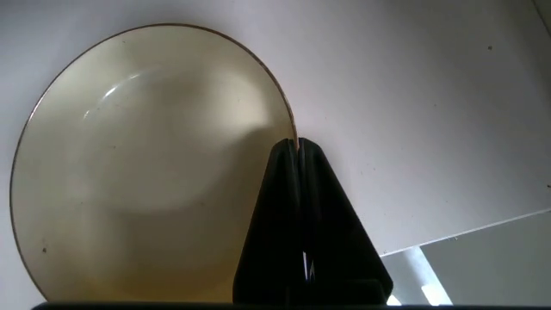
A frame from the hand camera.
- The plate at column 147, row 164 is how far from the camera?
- 16.0 centimeters
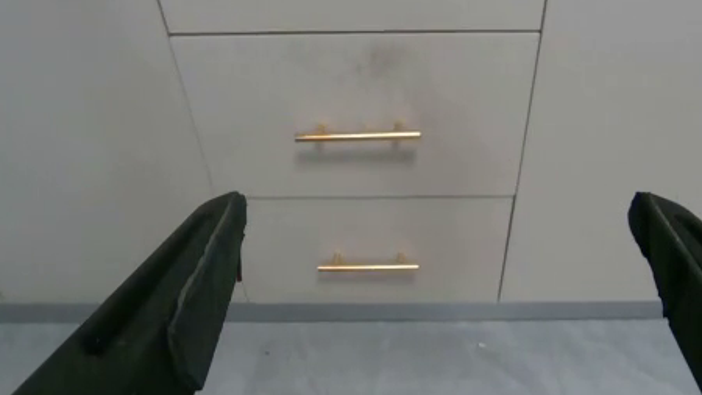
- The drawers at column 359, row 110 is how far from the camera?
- 63.1 centimeters
